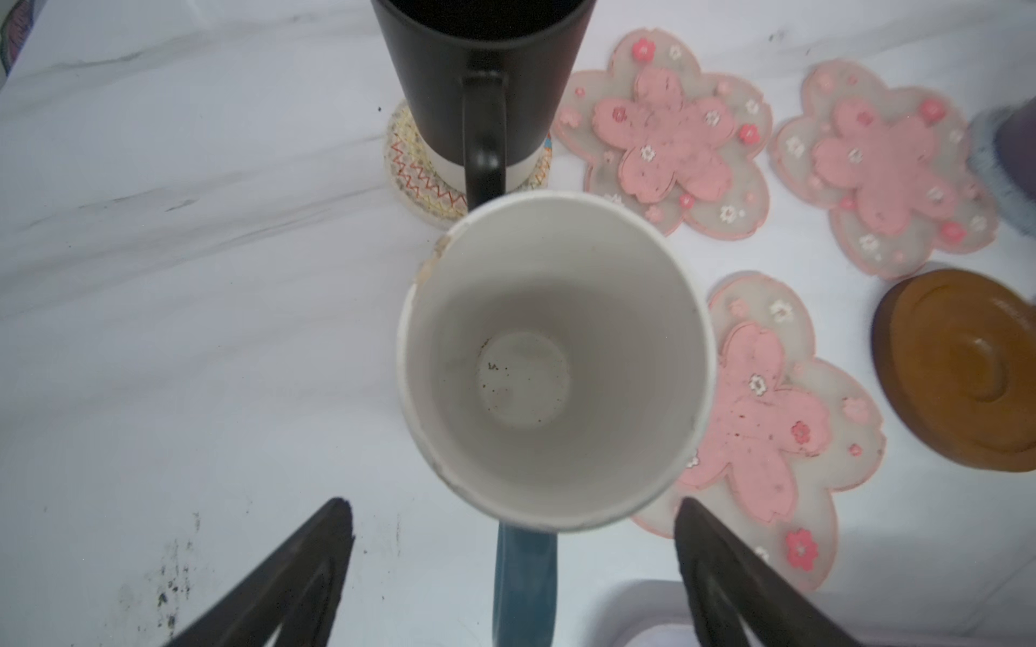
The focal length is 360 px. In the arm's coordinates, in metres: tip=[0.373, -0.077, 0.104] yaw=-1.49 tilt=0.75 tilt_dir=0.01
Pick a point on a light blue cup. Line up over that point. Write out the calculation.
Light blue cup: pixel (554, 359)
Where the gripper would land: (509, 525)
Error right in the image ≈ 0.032 m
Error up in the image ≈ 0.057 m
Image right, in the arm's axes = (cos(yaw), sin(yaw)) = (cos(-1.49), sin(-1.49)) = (0.081, -0.997)
Image up, in the arm's axes = (-sin(yaw), cos(yaw)) = (0.997, 0.081)
Move = error right × image right + error up × image up = 0.032 × (0.081, -0.997) + 0.057 × (0.997, 0.081) = (0.059, -0.027) m
Goal = tip + move = (0.373, -0.077) + (0.059, -0.027) = (0.432, -0.104) m
Distance to move = √(0.059² + (-0.027)²) = 0.065 m
Lined up before the move (within 0.02 m)? 0.065 ≥ 0.02, so no
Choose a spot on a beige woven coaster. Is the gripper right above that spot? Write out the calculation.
Beige woven coaster: pixel (414, 179)
Where the gripper would land: (509, 525)
Error right in the image ≈ -0.050 m
Error up in the image ≈ 0.157 m
Image right, in the arm's axes = (cos(yaw), sin(yaw)) = (cos(-1.49), sin(-1.49)) = (0.081, -0.997)
Image up, in the arm's axes = (-sin(yaw), cos(yaw)) = (0.997, 0.081)
Move = error right × image right + error up × image up = -0.050 × (0.081, -0.997) + 0.157 × (0.997, 0.081) = (0.152, 0.063) m
Goal = tip + move = (0.373, -0.077) + (0.152, 0.063) = (0.525, -0.014) m
Distance to move = √(0.152² + 0.063²) = 0.165 m
Lined up (within 0.02 m)? 0.165 ≥ 0.02, so no
